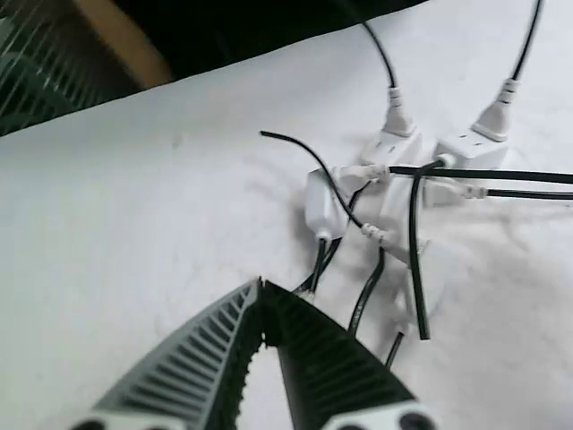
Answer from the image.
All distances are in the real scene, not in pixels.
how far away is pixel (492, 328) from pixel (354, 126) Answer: approximately 175 mm
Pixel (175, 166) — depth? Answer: approximately 346 mm
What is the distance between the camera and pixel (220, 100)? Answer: approximately 384 mm
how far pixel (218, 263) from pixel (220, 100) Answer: approximately 176 mm
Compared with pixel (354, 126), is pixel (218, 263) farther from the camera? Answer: no
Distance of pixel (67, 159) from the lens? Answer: approximately 388 mm
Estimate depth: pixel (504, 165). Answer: approximately 262 mm
